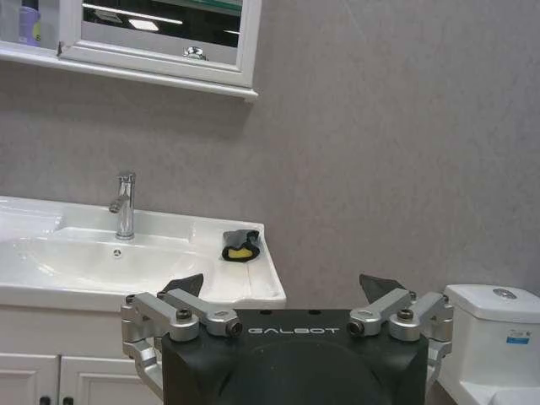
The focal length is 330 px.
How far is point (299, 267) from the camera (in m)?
1.090
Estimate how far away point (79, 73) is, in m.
0.900
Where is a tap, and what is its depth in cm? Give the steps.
Location: (126, 232)
Endpoints: (120, 240), (122, 172)
Span in pixels = sqrt((122 - 120)^2 + (240 - 172)^2) = 68 px
Actual span ≈ 19.3 cm
Distance from the camera = focal length * actual span / span in pixels = 330 * 19.3 / 68 = 93.7 cm
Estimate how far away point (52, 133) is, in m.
0.922
